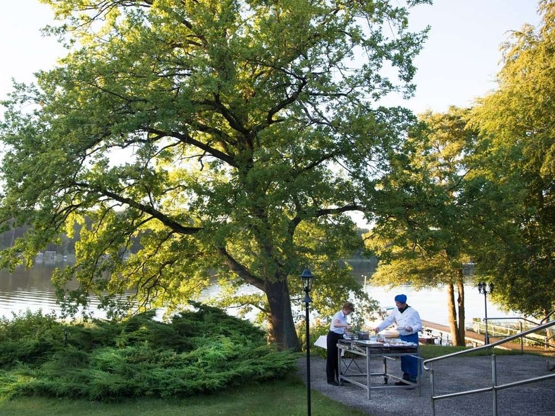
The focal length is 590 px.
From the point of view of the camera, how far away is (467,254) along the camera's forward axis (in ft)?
76.8

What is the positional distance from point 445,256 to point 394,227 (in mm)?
12408

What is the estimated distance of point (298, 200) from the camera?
47.3ft

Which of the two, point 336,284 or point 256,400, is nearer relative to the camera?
point 256,400

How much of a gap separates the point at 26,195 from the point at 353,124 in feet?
25.2

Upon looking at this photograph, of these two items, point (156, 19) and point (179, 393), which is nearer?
point (179, 393)

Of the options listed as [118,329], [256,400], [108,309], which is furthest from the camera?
[108,309]

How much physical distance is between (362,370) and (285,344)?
3118mm

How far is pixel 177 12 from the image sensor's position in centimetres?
1553

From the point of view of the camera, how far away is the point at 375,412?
1023 centimetres

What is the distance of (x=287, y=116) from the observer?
55.9 feet

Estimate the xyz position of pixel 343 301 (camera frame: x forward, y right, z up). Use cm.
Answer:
(1811, 203, -288)

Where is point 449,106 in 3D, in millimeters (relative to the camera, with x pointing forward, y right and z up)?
(29578, 8649, 5116)

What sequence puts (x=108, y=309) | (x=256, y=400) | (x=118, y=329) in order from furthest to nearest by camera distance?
(x=108, y=309)
(x=118, y=329)
(x=256, y=400)

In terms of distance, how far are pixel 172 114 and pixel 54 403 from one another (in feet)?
22.1

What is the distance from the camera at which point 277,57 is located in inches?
585

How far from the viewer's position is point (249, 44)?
15984 mm

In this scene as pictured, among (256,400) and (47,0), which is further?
(47,0)

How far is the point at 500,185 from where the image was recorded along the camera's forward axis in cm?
1570

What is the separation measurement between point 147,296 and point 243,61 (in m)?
8.24

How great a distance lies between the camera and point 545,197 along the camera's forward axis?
22.1m

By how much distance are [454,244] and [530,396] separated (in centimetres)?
480

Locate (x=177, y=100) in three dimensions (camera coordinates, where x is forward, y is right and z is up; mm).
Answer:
(14492, -2478, 2649)
